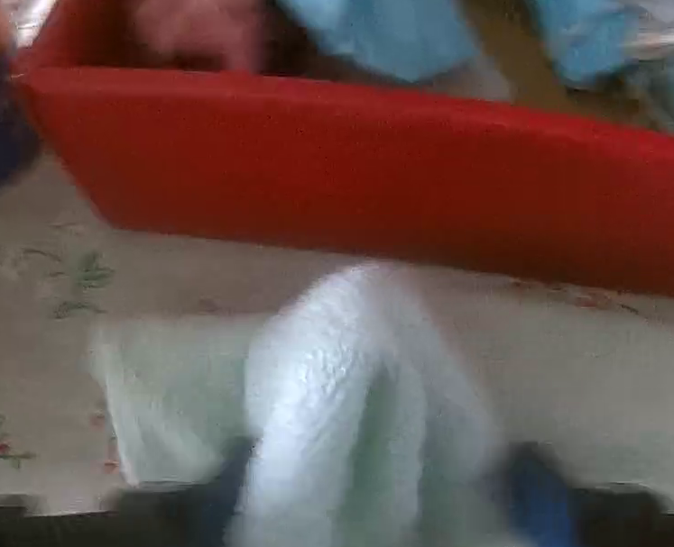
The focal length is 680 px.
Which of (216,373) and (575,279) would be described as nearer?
(216,373)

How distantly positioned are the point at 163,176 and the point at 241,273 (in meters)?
0.038

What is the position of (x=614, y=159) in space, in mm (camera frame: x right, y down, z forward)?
(54, -23, 123)

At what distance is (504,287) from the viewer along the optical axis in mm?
179

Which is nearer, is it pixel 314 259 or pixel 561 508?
pixel 561 508

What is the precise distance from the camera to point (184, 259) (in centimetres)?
18.7

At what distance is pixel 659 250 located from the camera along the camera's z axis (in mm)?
152

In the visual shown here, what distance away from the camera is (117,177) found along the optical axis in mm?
163

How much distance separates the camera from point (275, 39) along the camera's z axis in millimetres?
147

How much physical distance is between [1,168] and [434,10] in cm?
13.7

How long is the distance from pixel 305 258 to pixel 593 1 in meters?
0.121

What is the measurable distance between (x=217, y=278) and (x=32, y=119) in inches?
2.65

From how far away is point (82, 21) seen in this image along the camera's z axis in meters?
0.148

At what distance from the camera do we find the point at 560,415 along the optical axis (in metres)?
0.145

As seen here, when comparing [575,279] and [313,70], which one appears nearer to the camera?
[313,70]

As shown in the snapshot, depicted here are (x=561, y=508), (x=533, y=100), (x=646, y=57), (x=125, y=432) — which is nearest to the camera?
(x=561, y=508)

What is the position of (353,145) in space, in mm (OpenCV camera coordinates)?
(3, -26, 136)

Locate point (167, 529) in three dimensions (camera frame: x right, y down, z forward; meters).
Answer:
(-0.024, 0.035, 0.085)

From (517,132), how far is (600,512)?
0.071m

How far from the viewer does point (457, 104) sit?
12.3 centimetres

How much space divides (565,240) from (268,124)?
0.247ft

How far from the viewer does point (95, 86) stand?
0.426ft

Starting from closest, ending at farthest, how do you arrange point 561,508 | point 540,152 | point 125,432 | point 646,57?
point 561,508, point 540,152, point 125,432, point 646,57
